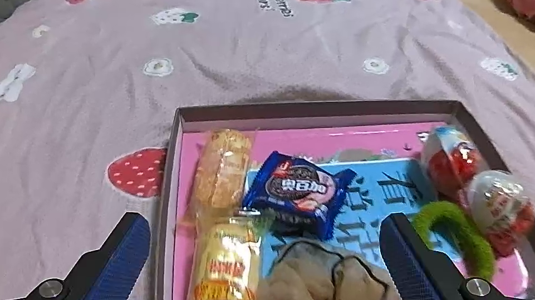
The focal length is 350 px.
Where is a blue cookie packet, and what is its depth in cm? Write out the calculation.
Position in the image: (305, 199)
Edge pixels: (251, 185), (342, 207)
Span in the image = sqrt((342 - 251)^2 + (207 - 185)^2) = 94 px
Actual span ≈ 7.1 cm
Distance = focal length * actual span / span in the image = 350 * 7.1 / 94 = 26.4 cm
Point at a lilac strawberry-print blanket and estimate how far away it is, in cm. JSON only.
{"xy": [5, 181], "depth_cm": 25.5}
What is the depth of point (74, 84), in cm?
36.8
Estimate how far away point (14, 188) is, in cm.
25.2
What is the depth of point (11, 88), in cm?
35.3
